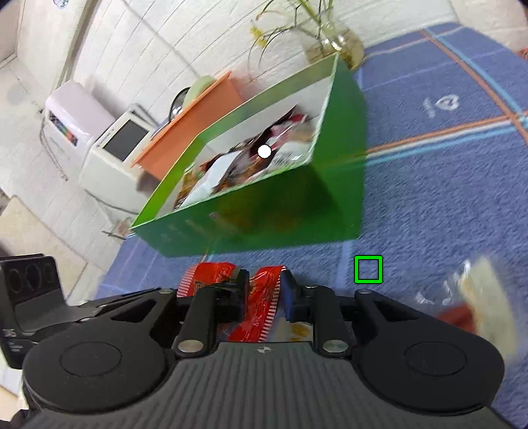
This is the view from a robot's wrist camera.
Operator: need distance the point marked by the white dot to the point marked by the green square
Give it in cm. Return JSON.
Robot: {"value_cm": 14.5}
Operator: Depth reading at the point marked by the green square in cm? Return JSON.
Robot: {"value_cm": 13.7}
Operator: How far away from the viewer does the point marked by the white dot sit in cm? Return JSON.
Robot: {"value_cm": 23.0}
